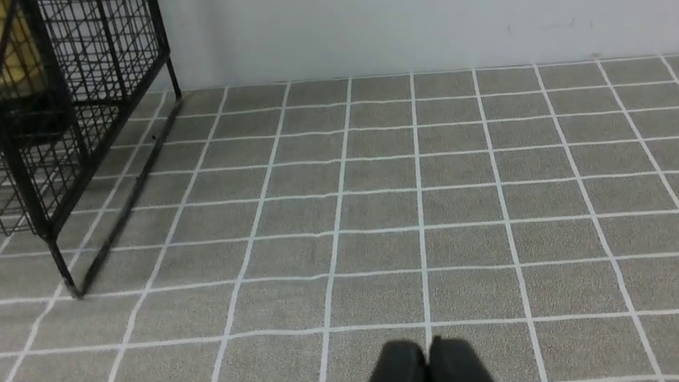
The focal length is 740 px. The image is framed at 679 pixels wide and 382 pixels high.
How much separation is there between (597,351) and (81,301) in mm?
269

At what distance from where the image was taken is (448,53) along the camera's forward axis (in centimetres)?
59.2

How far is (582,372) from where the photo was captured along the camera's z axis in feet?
1.062

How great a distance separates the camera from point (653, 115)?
50.9 centimetres

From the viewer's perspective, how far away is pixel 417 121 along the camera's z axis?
1.765ft

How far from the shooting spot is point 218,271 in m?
0.420

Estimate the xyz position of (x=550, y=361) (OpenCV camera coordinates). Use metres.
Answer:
(0.096, 0.077, 0.331)

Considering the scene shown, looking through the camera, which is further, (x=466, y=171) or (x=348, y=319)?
(x=466, y=171)

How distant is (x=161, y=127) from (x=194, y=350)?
24.8cm

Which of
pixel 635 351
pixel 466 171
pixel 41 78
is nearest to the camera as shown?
pixel 635 351

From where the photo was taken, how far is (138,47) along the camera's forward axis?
0.548 m

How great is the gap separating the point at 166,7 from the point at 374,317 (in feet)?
1.057

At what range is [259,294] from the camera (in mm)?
399

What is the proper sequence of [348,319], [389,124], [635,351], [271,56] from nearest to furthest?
[635,351] < [348,319] < [389,124] < [271,56]

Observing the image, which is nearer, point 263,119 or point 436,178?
point 436,178

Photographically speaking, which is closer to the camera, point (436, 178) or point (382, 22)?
point (436, 178)

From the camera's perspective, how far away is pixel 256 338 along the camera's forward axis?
370 millimetres

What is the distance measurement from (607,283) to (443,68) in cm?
27.6

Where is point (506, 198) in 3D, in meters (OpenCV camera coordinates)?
(0.102, 0.004, 0.445)

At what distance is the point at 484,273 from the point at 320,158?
6.53 inches

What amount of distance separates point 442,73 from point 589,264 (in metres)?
0.258

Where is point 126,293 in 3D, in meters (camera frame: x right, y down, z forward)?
(-0.115, 0.056, 0.414)

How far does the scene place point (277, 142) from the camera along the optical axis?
53.6 centimetres
